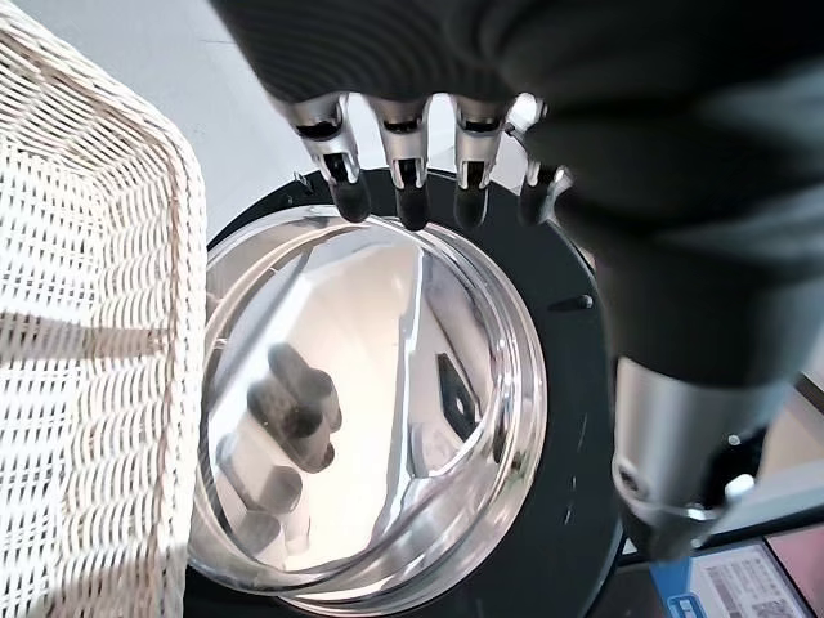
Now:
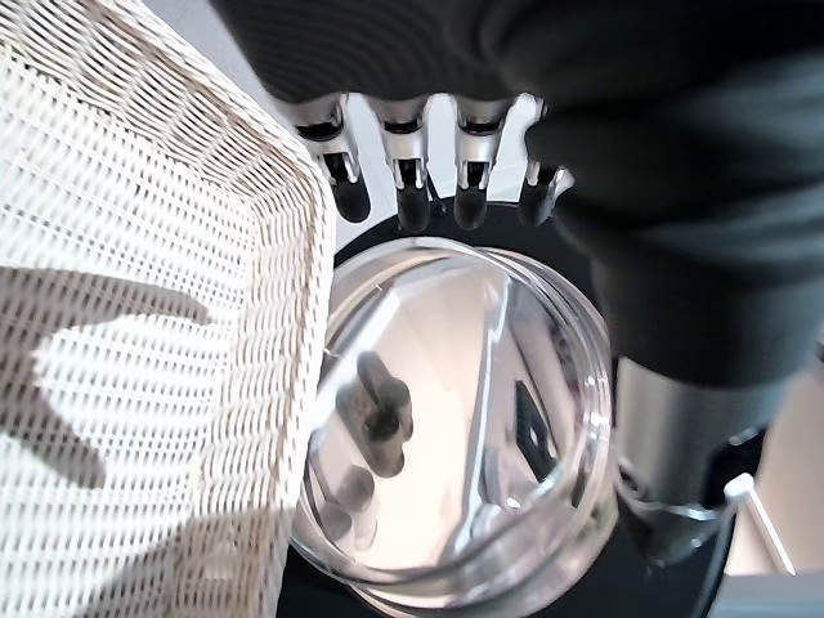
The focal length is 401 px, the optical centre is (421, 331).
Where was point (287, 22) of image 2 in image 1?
on the gripper
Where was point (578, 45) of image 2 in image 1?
on the gripper
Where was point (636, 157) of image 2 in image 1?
on the gripper
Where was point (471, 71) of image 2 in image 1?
on the gripper
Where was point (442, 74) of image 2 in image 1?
on the gripper
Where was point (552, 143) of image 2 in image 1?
on the gripper
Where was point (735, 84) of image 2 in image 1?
on the gripper
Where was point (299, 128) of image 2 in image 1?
on the gripper
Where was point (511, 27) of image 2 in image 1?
on the gripper
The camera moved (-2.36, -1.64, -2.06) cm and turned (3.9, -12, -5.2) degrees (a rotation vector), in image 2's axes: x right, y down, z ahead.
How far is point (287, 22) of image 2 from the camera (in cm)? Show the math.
Match in image 1: it moves with the camera, so can't triangulate
Depth ≈ 6.4 cm
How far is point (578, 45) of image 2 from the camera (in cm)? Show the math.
Match in image 1: it moves with the camera, so can't triangulate
Depth ≈ 4.8 cm
